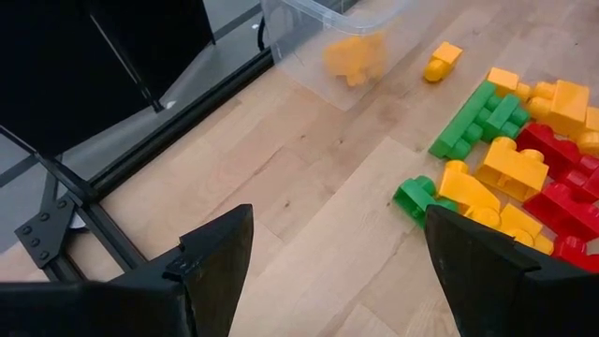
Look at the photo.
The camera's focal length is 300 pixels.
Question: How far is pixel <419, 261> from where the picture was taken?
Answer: 0.319 metres

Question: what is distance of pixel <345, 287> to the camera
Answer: 0.309 metres

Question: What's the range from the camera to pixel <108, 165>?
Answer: 0.378 metres

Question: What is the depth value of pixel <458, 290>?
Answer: 0.085 metres

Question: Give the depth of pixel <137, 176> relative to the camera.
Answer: 0.385 metres

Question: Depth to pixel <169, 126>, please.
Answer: 0.407 metres

